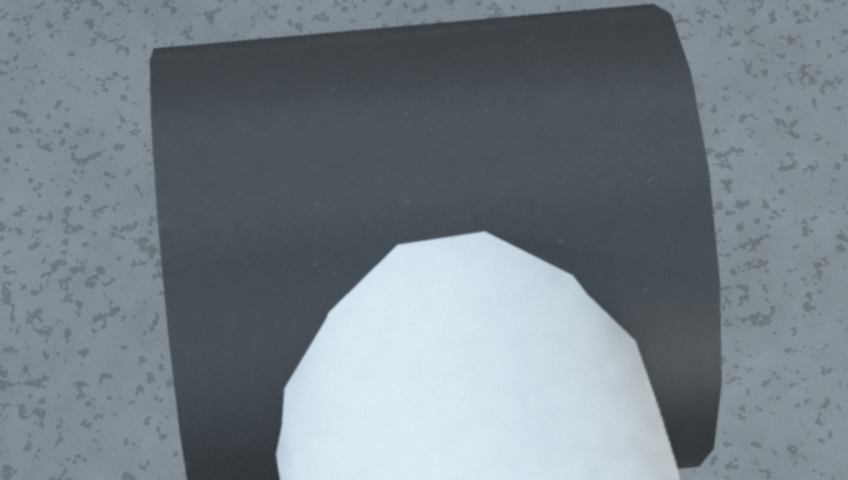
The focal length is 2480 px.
Can you tell how far point 626,181 is from the camera?
Answer:
about 53.0 cm
Let me know the depth of point 253,206.
Answer:
about 52.6 cm
Give the depth of point 587,249 relative to the camera.
Answer:
about 52.9 cm
What's the spatial distance between point 477,336 and point 587,249?
Answer:
about 3.7 cm
closest to cam between point 299,239 and point 704,77?
Answer:
point 299,239
What is the distance between the camera and point 477,336?
Answer:
about 50.8 cm
